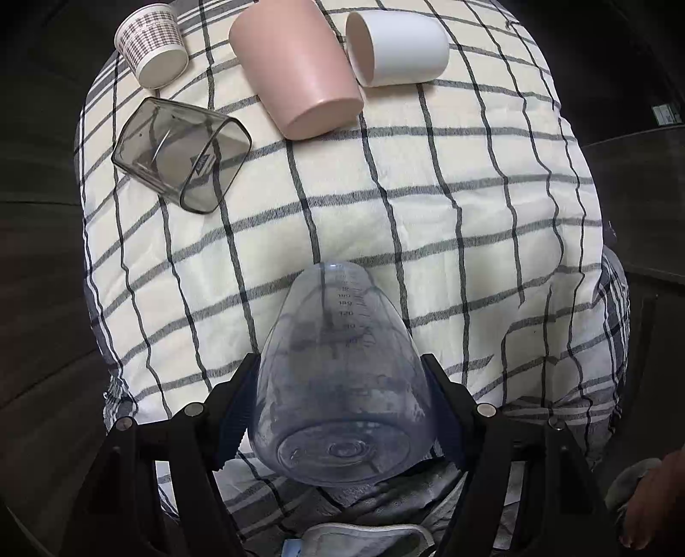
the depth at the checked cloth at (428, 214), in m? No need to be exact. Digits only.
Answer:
0.19
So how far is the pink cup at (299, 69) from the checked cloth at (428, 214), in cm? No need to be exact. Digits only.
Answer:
14
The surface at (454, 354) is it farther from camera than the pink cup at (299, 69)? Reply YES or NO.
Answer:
YES.
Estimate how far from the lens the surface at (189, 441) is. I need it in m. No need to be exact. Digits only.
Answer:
0.06
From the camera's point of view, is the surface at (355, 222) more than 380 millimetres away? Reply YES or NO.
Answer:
NO.
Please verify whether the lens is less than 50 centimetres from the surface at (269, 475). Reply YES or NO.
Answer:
YES.
